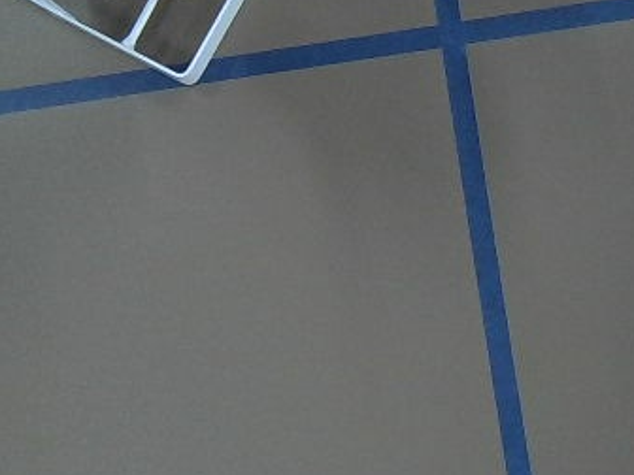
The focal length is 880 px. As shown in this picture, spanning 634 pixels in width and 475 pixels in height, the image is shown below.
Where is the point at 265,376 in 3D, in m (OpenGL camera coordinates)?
(-0.021, -0.058, -0.372)

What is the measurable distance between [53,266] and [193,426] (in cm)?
9.0

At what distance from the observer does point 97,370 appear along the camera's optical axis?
1.250 feet

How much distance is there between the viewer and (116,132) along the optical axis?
0.385 meters

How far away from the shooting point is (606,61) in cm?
36.1

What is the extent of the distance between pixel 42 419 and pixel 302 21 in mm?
200

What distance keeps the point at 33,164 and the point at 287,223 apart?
11.1 centimetres

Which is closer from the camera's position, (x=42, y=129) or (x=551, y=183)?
(x=551, y=183)

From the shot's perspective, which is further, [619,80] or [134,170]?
[134,170]

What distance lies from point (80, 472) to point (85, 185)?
0.395ft

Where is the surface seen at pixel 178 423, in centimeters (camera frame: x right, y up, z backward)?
(-5.7, -7.8, -37.6)

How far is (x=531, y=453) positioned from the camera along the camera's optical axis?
357 mm

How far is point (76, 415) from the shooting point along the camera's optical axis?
0.381 meters

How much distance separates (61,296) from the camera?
1.261 feet

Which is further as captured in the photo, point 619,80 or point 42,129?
point 42,129

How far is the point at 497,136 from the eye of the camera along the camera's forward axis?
0.365 meters

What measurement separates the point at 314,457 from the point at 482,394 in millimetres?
75

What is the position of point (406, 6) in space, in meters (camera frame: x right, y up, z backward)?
(0.038, 0.098, -0.373)

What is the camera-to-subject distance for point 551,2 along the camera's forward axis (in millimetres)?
365

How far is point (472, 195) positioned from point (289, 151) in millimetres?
79

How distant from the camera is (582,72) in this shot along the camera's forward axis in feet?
1.188
